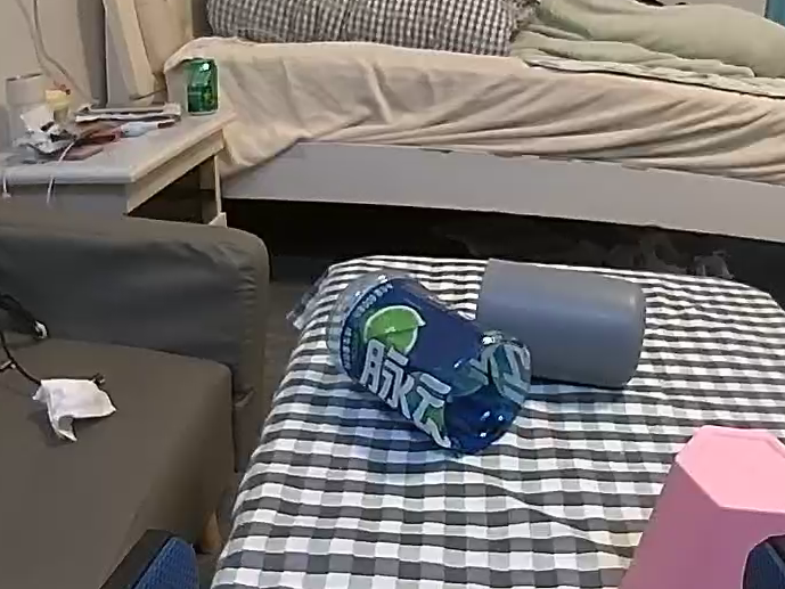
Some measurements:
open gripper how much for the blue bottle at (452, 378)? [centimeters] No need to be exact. 6 cm
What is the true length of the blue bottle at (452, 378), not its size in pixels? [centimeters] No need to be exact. 12 cm
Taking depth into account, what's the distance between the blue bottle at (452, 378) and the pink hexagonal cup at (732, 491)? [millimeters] 162 mm
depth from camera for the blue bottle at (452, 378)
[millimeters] 344 mm
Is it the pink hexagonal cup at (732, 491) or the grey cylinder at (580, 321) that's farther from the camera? The grey cylinder
